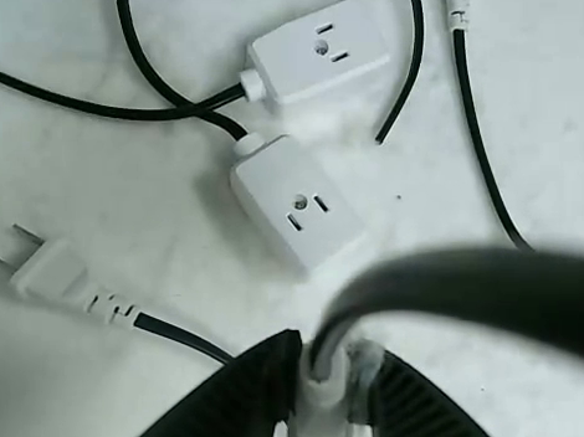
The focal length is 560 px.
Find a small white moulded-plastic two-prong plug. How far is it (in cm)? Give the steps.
Location: (55, 277)
Endpoints: (54, 305), (73, 247)
Span in the image = √((73 - 54)² + (305 - 247)²) = 61 px
True span ≈ 2.0 cm
Depth = focal length × true span / span in the image = 560 × 2.0 / 61 = 18.4 cm
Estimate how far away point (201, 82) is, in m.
0.214
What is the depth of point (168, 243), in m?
0.203
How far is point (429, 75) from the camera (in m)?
0.239
